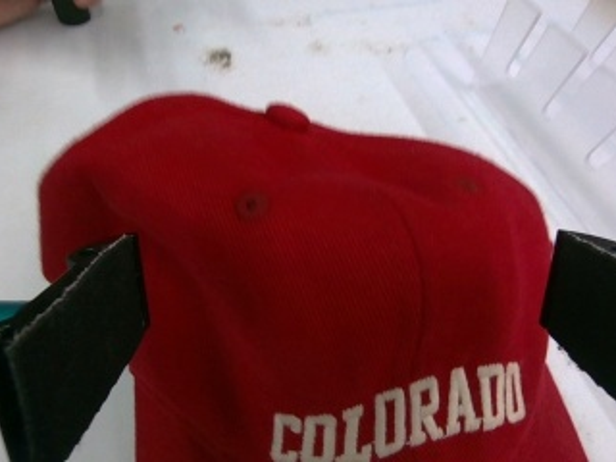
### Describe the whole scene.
A red baseball cap with COLORADO in raised off-white letters fills most of the view, between two dark gripper fingers at the left and right edges. Behind it is a white surface with some dark specks, and a white slatted structure at the upper right. Part of a hand and a dark object show at the upper left.

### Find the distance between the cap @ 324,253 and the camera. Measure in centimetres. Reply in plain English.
It's about 8.7 cm away.

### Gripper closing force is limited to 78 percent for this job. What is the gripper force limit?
The gripper closing force is limited to 78 percent.

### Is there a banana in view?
No, there isn't one.

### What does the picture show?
A red COLORADO baseball cap between two black gripper fingers, over a white, speckled surface.

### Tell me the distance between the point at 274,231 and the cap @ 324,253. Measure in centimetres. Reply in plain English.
~1.1 cm

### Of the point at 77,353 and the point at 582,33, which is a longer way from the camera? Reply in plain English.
I think the point at 582,33.

